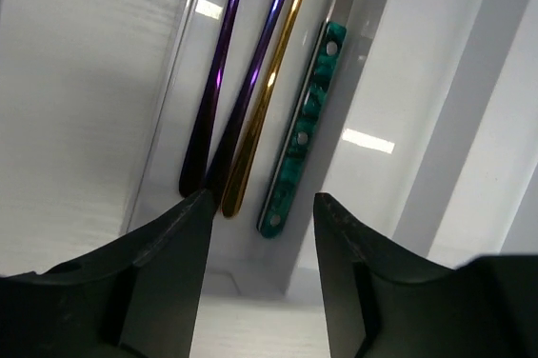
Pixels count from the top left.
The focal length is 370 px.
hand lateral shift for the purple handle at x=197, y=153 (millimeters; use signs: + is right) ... -33
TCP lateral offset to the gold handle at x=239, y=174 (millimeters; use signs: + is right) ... -14
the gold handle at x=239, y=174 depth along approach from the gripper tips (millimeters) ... 30
